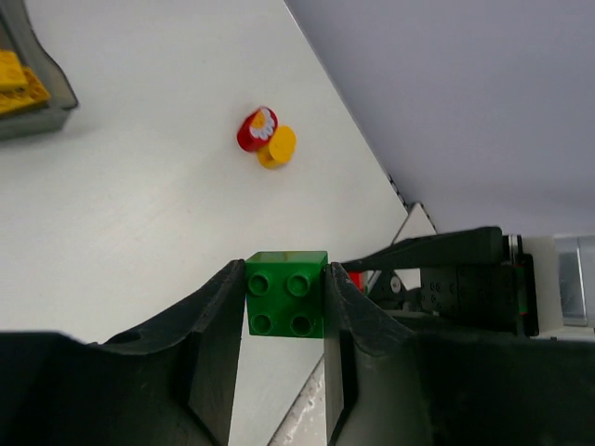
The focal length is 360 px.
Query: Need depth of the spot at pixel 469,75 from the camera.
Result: 0.581 metres
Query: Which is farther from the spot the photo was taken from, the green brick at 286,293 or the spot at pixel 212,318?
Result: the green brick at 286,293
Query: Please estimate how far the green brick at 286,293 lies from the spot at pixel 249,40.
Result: 0.528 metres
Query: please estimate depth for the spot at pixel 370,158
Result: 0.704 metres
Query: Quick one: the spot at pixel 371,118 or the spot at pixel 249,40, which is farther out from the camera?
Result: the spot at pixel 371,118
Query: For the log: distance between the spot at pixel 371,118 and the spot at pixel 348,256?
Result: 0.294 metres
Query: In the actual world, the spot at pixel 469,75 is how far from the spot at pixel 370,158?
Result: 0.214 metres
